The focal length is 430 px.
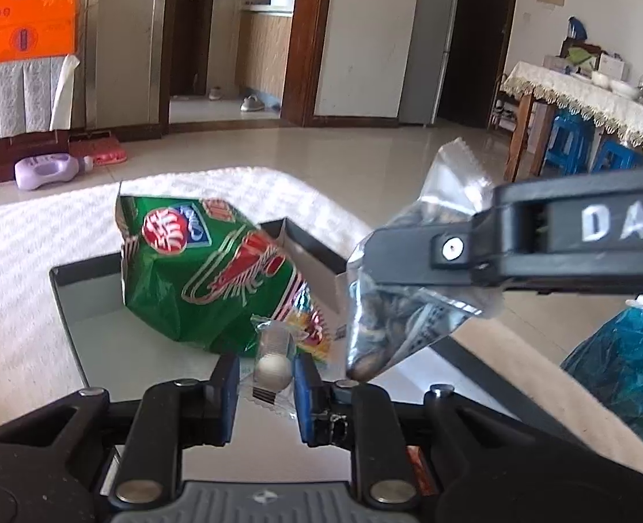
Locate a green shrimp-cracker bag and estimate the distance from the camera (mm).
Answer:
(205,287), 193 mm

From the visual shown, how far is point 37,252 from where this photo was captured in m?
0.290

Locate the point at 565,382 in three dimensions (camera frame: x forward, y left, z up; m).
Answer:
(0.263, -0.178, -0.085)

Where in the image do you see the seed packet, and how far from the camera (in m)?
(400, 316), 0.149 m

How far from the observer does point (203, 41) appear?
3.202 m

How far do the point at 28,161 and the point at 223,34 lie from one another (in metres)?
2.459

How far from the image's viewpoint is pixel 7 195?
133.2 centimetres

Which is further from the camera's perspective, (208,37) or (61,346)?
(208,37)

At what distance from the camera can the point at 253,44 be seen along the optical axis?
3188mm

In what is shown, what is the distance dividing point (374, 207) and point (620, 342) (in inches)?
47.70

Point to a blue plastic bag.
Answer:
(642,362)

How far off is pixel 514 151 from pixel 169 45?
2.072 meters

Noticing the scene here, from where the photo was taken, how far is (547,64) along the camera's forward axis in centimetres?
320.4

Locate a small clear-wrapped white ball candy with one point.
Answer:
[272, 369]

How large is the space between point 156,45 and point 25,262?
80.66 inches

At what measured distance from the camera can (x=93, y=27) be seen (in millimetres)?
1639

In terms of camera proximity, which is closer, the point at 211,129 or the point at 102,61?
the point at 102,61

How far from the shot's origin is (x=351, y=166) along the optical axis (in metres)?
2.181

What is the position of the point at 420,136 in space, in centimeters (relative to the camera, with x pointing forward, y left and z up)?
(315.5, -77.6, 94.8)

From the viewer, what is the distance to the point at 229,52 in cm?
337.1

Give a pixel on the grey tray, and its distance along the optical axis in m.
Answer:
(77, 304), 0.225 m

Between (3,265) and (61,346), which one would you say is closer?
(61,346)
